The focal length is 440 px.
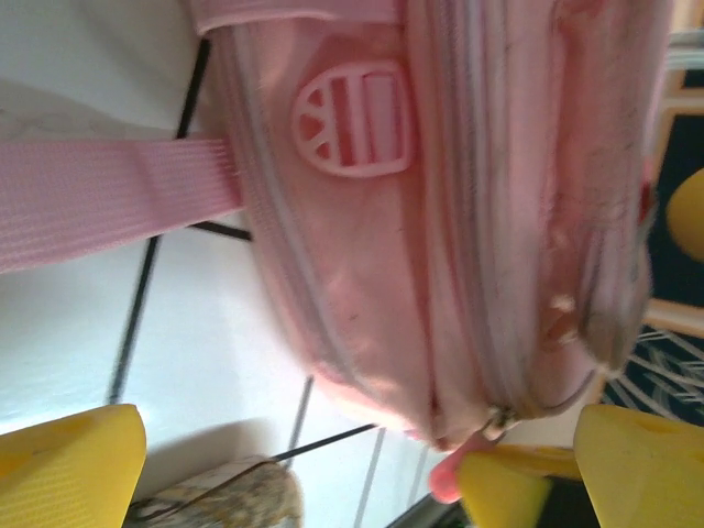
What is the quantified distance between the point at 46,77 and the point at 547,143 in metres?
0.134

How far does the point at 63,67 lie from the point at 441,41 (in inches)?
3.73

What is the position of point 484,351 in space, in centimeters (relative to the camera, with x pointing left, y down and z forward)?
(-4.6, 2.9, 14.8)

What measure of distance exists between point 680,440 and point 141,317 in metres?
0.136

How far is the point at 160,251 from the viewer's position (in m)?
0.134

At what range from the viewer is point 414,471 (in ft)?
1.227

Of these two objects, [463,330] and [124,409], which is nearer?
[124,409]

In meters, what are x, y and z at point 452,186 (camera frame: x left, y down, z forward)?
(-0.030, -0.024, 0.129)

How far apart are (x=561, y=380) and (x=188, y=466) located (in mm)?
148

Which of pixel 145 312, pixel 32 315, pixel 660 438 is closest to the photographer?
pixel 660 438

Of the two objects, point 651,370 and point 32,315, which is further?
point 651,370

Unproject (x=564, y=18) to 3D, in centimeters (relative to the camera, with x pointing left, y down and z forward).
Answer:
(-6.0, -7.0, 12.1)

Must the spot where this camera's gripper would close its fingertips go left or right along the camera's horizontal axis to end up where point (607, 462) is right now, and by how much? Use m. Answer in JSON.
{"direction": "right", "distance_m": 0.048}

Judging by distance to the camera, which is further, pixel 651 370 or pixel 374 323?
pixel 651 370

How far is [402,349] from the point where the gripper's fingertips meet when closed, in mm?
65

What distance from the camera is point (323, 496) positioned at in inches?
10.04

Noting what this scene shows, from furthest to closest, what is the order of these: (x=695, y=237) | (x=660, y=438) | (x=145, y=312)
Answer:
1. (x=695, y=237)
2. (x=145, y=312)
3. (x=660, y=438)

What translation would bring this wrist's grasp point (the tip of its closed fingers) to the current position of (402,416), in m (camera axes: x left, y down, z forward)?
(-0.019, 0.024, 0.075)

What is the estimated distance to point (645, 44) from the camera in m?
0.113

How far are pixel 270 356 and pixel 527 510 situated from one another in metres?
0.111

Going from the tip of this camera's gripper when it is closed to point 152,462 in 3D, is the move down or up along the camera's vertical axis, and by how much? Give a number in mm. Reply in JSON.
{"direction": "down", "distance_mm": 34}

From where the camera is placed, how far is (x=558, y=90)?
127 millimetres

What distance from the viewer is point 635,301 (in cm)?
14.4

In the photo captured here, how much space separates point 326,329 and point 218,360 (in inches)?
1.79

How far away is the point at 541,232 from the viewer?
0.140m

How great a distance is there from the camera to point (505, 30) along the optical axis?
0.113m

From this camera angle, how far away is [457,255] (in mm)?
138
